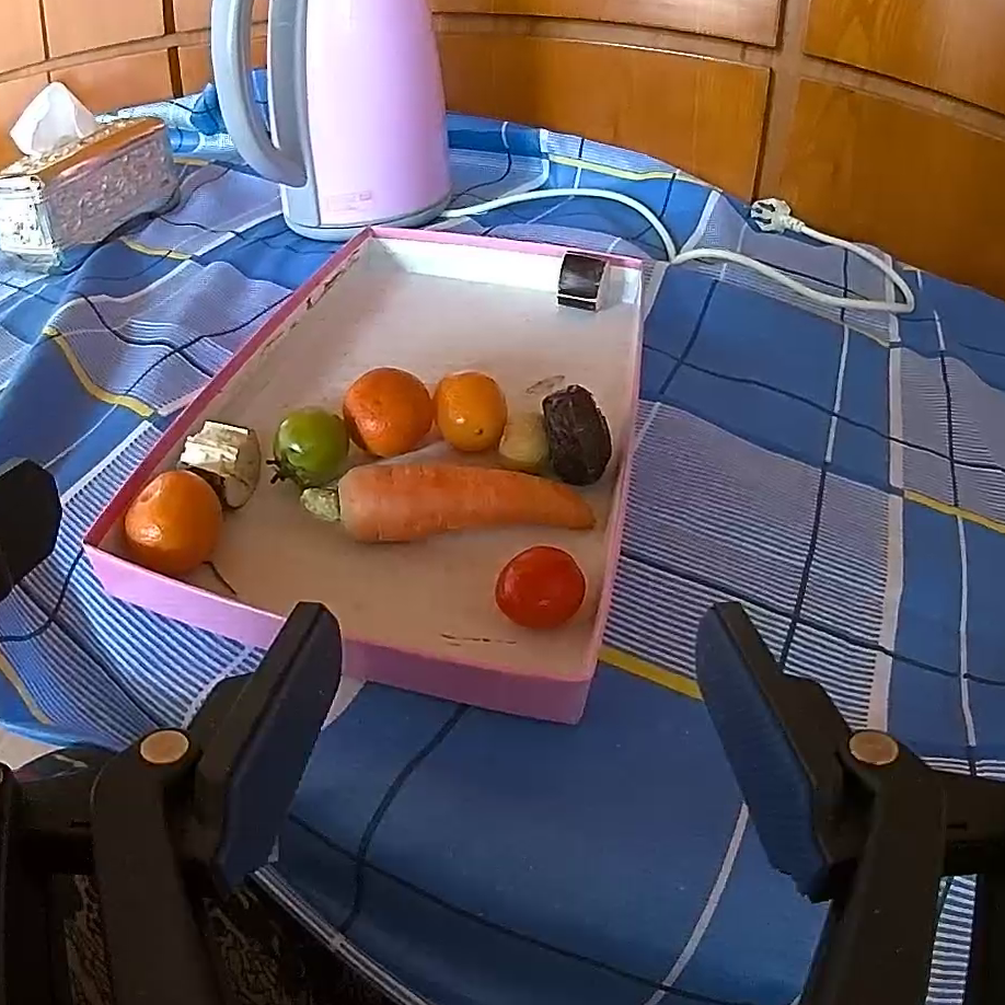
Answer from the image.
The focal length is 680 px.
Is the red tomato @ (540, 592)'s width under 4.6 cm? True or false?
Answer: True
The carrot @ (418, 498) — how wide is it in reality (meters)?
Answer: 0.025
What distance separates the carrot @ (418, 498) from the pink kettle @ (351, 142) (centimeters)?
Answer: 32.2
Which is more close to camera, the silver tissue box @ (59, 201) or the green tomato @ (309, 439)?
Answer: green tomato
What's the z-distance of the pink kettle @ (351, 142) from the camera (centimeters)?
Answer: 45.0
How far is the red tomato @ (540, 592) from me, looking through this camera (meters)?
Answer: 0.223
